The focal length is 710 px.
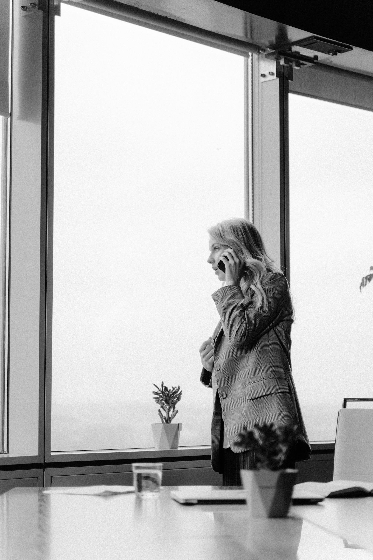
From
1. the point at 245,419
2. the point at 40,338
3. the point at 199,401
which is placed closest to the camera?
the point at 245,419

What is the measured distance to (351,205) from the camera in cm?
458

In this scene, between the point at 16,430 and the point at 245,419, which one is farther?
the point at 16,430

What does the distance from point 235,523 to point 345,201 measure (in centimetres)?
333

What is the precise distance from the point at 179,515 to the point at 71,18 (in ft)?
9.23

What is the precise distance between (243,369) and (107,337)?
3.39 feet

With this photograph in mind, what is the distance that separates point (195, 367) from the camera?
12.8 feet

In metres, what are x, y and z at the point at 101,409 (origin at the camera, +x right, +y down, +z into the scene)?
(-0.43, 0.66, 3.60)

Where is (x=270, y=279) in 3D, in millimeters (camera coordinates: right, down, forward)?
(339, -4, 2867)

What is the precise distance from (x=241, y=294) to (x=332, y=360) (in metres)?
1.75

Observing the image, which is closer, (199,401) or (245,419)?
(245,419)

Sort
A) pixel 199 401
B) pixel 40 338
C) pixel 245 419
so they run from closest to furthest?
pixel 245 419
pixel 40 338
pixel 199 401

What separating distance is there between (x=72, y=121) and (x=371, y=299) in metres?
2.25

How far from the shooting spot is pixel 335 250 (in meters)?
4.51

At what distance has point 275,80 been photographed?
4.29 meters

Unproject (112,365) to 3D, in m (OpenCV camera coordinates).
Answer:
(-0.38, 0.44, 3.65)

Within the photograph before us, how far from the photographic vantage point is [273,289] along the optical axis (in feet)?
9.27

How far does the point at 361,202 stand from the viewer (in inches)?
182

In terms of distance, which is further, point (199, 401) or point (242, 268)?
point (199, 401)

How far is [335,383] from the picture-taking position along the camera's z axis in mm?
4398

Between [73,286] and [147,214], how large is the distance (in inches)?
23.4

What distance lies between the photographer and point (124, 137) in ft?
12.5

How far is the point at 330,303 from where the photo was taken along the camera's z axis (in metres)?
4.46
